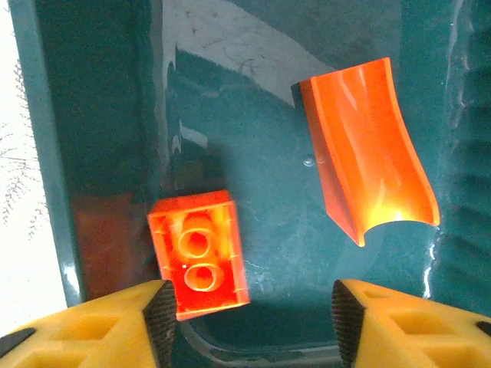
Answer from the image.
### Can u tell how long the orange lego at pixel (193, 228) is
Approx. 5.1 cm

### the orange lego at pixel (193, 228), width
Approx. 3.4 cm

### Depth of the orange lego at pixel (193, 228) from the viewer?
Approx. 12.0 cm

